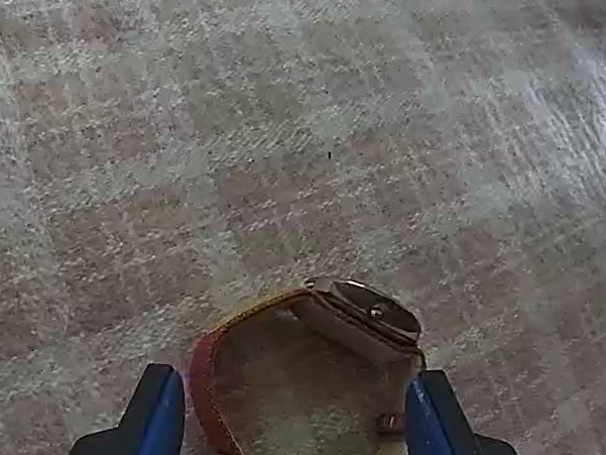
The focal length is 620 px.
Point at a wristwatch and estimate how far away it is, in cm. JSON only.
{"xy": [319, 387], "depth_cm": 16.2}
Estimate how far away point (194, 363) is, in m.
0.147
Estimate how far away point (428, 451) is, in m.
0.099
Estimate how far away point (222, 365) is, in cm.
15.3
